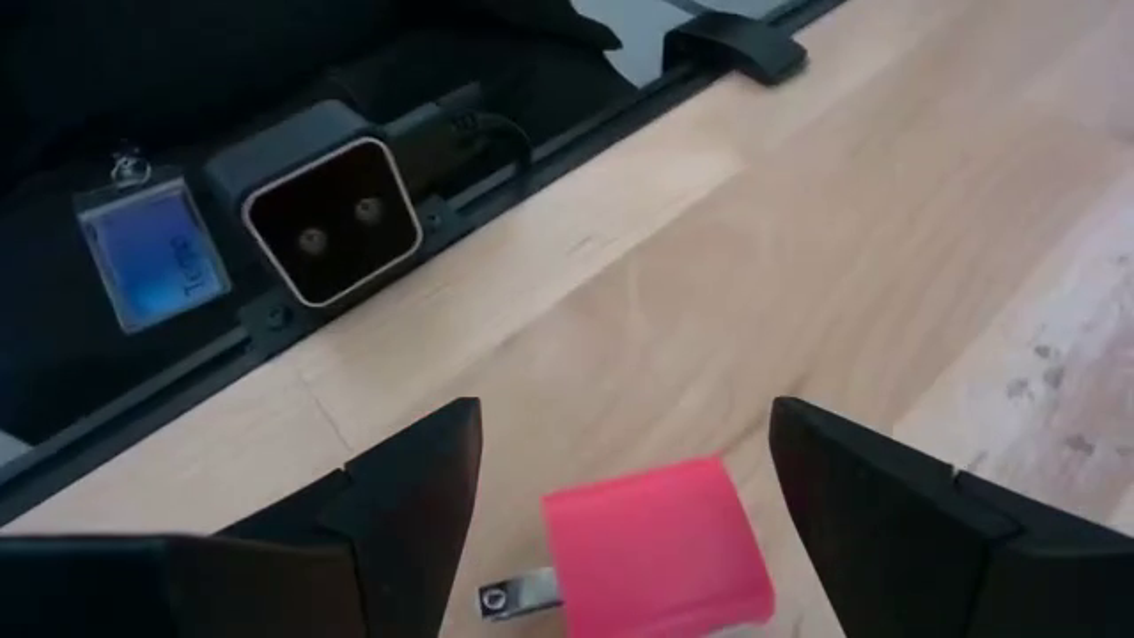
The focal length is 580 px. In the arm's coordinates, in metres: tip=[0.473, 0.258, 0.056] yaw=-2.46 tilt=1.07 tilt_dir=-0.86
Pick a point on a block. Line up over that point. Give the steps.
Block: pixel (660, 552)
Going straight down, the gripper lands at: (620, 514)
Gap right in the image ≈ 0.006 m
Gap up in the image ≈ -0.020 m
Image right, in the arm's axes = (cos(yaw), sin(yaw)) = (cos(-2.46), sin(-2.46)) = (-0.777, -0.630)
Image up, in the arm's axes = (-sin(yaw), cos(yaw)) = (0.630, -0.777)
Move = gap right · image right + gap up · image up = 0.006 · (-0.777, -0.630) + (-0.020) · (0.630, -0.777) = (-0.017, 0.012) m
New position = tip + move = (0.473, 0.258) + (-0.017, 0.012) = (0.456, 0.270) m
Distance to move = √((-0.017)² + 0.012²) = 0.021 m
Lined up already (within 0.02 m)? 0.021 ≥ 0.02, so no
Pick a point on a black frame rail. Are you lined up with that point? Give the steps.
Black frame rail: pixel (541, 160)
Going straight down, the gripper lands at: (620, 514)
Gap right in the image ≈ -0.025 m
Gap up in the image ≈ 0.137 m
Image right, in the arm's axes = (cos(yaw), sin(yaw)) = (cos(-2.46), sin(-2.46)) = (-0.777, -0.630)
Image up, in the arm's axes = (-sin(yaw), cos(yaw)) = (0.630, -0.777)
Move = gap right · image right + gap up · image up = -0.025 · (-0.777, -0.630) + 0.137 · (0.630, -0.777) = (0.106, -0.091) m
New position = tip + move = (0.473, 0.258) + (0.106, -0.091) = (0.579, 0.167) m
Distance to move = √(0.106² + (-0.091)²) = 0.140 m
Lined up (within 0.02 m)? 0.140 ≥ 0.02, so no
